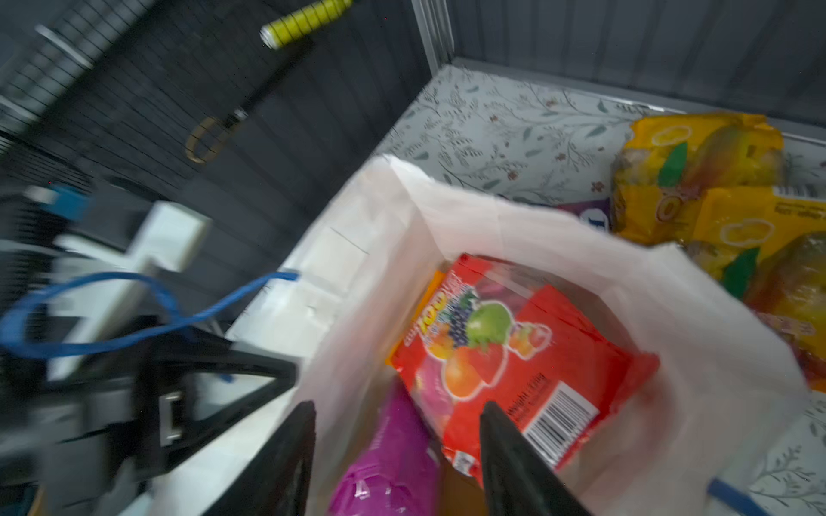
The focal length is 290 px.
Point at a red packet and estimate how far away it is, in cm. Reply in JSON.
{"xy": [514, 357], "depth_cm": 21.3}
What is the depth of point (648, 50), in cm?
42.1
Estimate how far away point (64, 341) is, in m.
0.13
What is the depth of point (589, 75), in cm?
50.4
